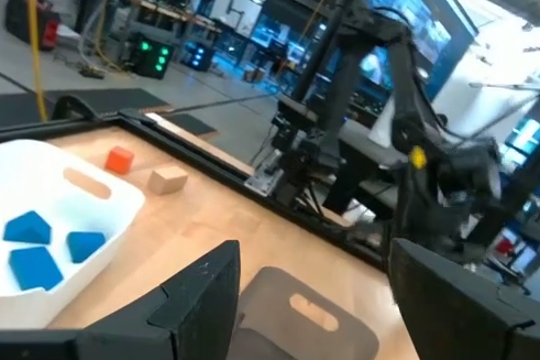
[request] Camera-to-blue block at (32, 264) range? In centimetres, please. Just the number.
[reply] 31.6
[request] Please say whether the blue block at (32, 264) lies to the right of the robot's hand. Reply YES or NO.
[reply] NO.
